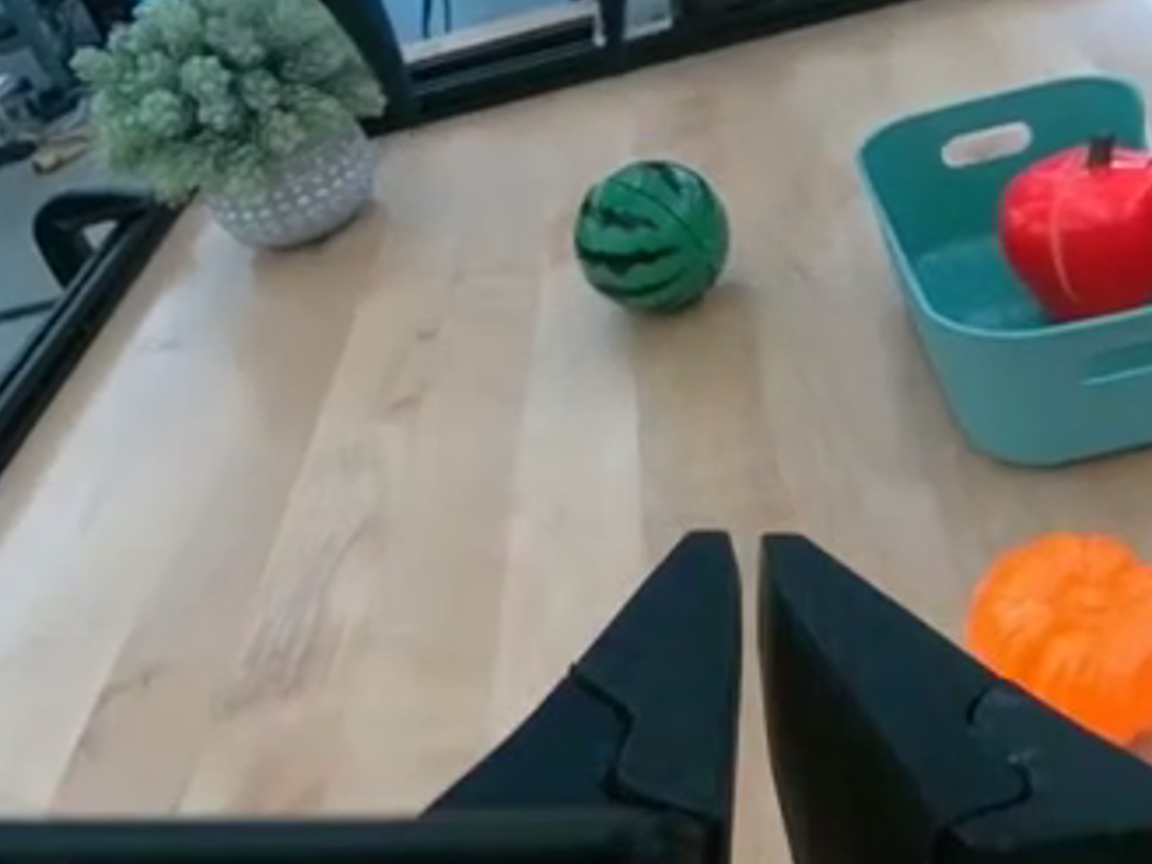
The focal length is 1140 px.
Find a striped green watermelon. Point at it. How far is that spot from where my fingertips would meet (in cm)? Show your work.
Where the fingertips would meet: pixel (755, 593), depth ≈ 11.0 cm
Striped green watermelon: pixel (653, 215), depth ≈ 44.1 cm
Forward = object depth - fingertip depth = 44.1 - 11.0 = 33.1 cm
Right of the fingertips ≈ -0.9 cm
Down from the fingertips ≈ -8.9 cm
Distance = √(forward² + right² + down²) = √(33.1² + (-0.9)² + (-8.9)²) = 34.3 cm
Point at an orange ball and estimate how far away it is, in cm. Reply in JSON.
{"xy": [1080, 624], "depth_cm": 25.7}
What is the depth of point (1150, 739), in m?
0.269
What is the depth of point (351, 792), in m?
0.318
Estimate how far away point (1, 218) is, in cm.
359.1
